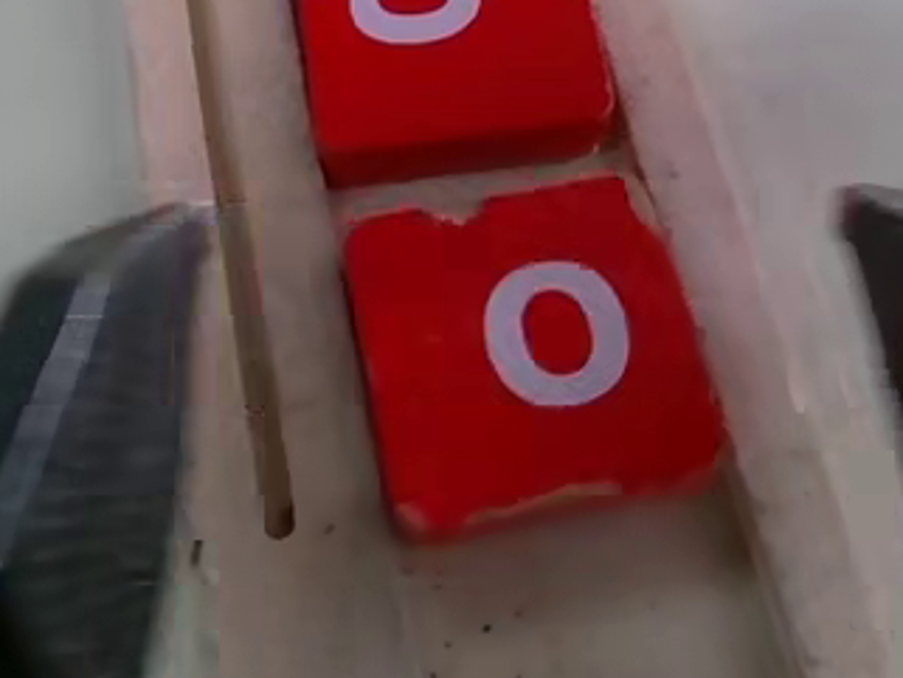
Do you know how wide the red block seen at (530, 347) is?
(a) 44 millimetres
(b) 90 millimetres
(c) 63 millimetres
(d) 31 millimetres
d
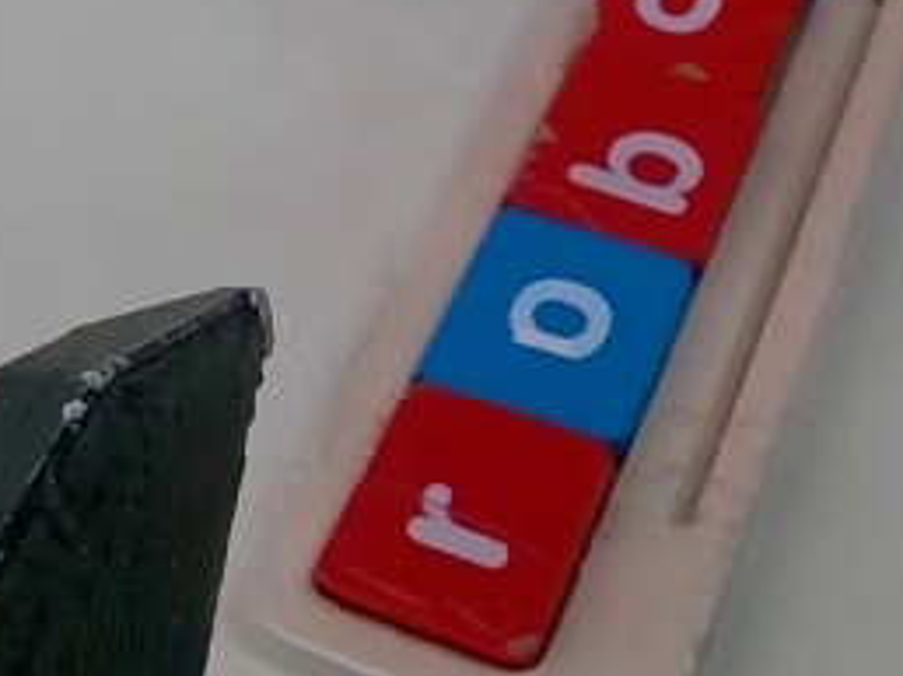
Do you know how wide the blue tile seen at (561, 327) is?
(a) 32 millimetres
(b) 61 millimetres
a
